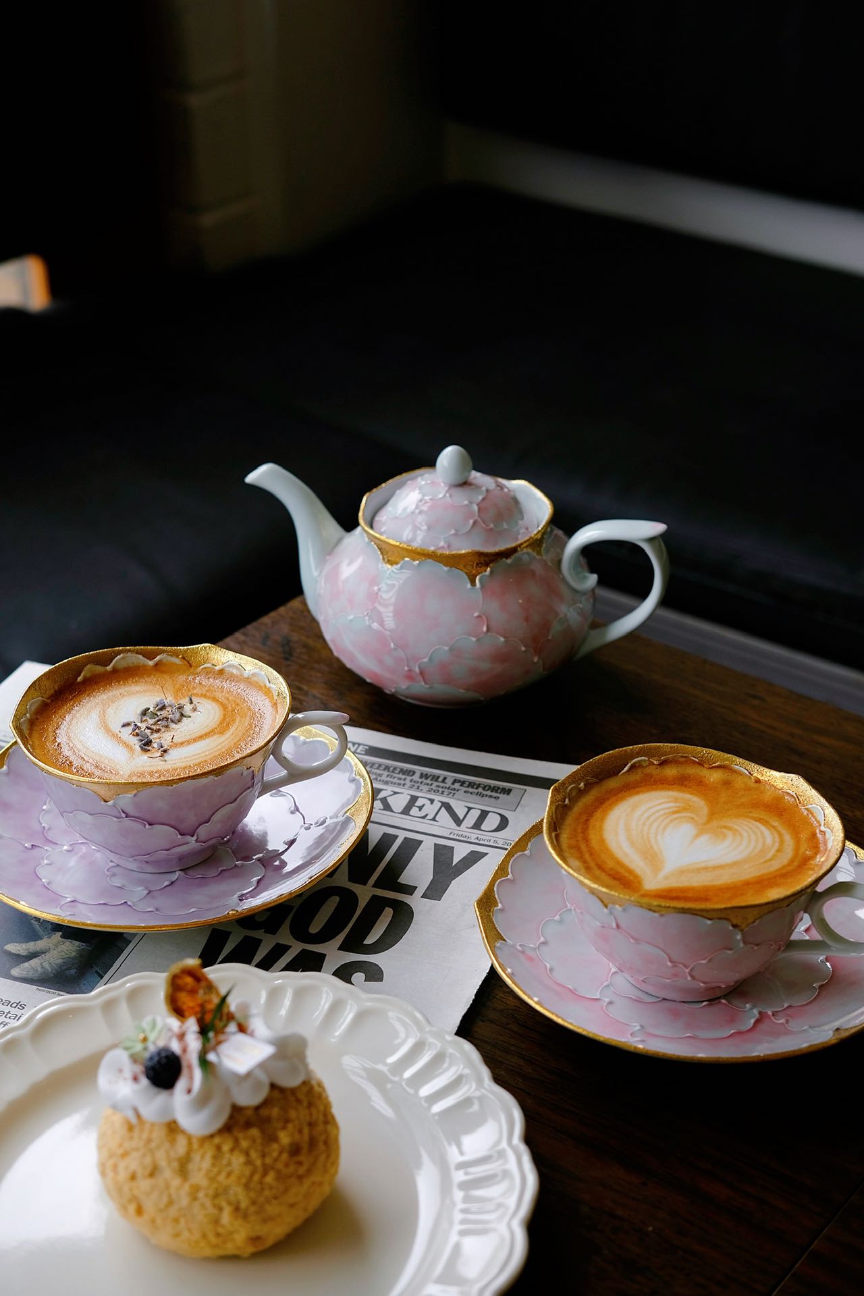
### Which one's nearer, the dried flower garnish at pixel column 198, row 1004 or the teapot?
The dried flower garnish

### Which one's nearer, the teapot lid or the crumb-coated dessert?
The crumb-coated dessert

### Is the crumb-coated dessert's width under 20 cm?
Yep

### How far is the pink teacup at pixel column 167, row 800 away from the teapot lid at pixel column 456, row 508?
20 cm

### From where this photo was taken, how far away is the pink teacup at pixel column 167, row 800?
67 cm

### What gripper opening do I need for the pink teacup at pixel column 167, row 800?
11 cm

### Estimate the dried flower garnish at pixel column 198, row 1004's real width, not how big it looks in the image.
2 cm

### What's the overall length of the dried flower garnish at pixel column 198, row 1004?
3 cm

